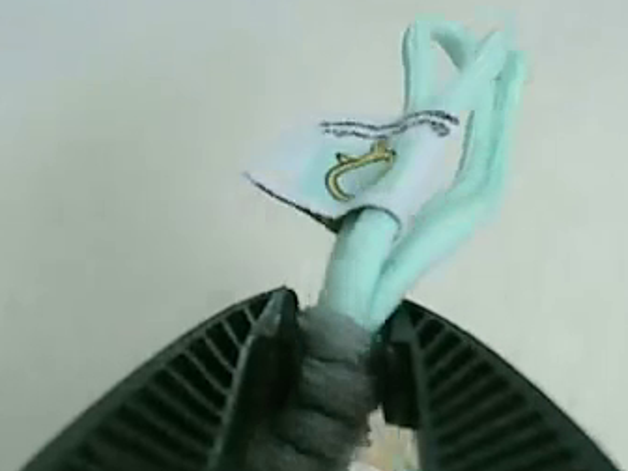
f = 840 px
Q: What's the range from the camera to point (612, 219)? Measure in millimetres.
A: 372 mm
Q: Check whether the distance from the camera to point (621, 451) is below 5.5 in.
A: No
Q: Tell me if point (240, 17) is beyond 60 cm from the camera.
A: No
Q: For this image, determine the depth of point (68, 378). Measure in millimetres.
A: 384 mm
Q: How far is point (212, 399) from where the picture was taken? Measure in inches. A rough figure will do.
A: 4 in
